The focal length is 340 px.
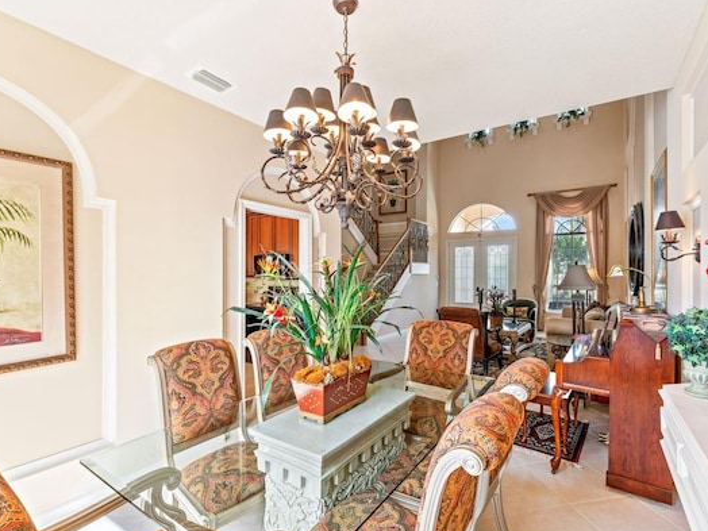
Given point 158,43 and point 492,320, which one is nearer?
point 158,43

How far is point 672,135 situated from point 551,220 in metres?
5.26

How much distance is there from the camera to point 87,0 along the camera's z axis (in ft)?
6.49

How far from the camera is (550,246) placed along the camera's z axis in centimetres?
748

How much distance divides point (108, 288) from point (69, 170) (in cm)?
78

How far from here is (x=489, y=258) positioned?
27.0 feet

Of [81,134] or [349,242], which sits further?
[349,242]

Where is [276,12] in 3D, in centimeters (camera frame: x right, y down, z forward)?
(-43, -143, 200)

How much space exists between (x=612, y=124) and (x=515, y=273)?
358cm

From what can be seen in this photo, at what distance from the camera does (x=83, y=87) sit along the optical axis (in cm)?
236

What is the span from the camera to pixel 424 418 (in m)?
2.12

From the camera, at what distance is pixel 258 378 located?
7.56ft

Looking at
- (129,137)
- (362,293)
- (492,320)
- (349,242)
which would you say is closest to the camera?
(362,293)

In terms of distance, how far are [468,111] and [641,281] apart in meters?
3.05

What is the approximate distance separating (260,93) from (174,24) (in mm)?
818

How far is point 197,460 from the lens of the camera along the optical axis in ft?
5.94

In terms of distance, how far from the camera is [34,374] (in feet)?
6.96

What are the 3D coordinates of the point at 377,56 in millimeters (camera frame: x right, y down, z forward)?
(168, -1411, 2348)

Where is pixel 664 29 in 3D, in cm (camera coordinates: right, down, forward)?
(186, -141, 199)

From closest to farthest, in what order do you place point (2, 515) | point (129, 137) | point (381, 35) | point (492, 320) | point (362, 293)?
point (2, 515)
point (362, 293)
point (381, 35)
point (129, 137)
point (492, 320)

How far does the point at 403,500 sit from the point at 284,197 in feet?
9.98

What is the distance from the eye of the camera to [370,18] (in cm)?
199

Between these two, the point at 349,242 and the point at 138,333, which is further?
the point at 349,242
